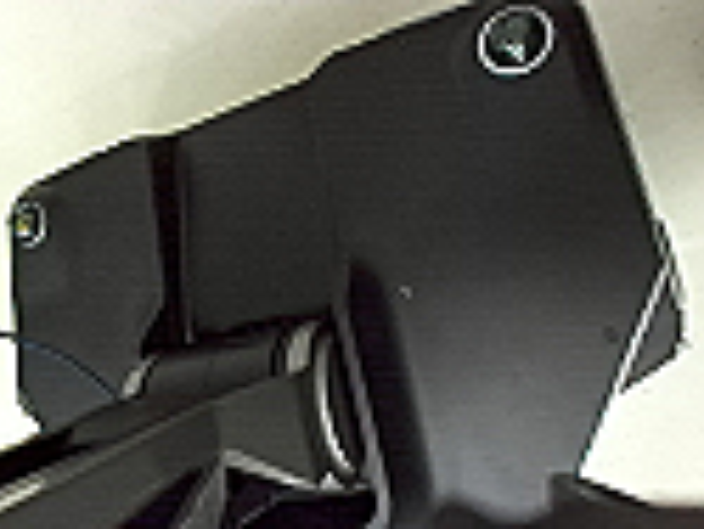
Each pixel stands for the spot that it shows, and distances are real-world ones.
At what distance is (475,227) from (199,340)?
29.2 cm

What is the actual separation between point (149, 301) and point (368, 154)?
0.266 m

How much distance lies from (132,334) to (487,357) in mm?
346

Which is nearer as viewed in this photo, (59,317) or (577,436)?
(577,436)

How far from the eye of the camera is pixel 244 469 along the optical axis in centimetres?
30.0

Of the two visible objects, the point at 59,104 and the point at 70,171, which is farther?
the point at 59,104

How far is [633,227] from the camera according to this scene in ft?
1.254

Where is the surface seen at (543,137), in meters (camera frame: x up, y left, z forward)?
(0.097, -0.145, 0.401)

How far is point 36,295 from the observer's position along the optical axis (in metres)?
0.562

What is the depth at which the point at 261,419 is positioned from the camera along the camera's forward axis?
31.6 centimetres

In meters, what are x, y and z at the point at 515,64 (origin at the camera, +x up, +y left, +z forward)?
(0.154, -0.124, 0.403)

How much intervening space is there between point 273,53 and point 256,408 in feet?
2.026

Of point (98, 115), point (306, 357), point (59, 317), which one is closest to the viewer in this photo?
point (306, 357)

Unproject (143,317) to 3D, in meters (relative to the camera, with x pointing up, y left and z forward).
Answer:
(-0.055, 0.213, 0.504)

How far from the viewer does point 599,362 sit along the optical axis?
0.382 meters

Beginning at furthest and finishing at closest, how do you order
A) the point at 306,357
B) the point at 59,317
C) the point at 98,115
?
1. the point at 98,115
2. the point at 59,317
3. the point at 306,357

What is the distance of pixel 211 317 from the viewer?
512 mm

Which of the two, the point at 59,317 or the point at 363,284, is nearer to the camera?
the point at 363,284

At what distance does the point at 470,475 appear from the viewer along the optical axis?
1.301ft

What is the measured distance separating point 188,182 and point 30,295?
0.231 m

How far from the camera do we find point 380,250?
0.425m

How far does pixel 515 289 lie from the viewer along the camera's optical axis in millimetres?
401

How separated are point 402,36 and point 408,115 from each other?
6.8cm
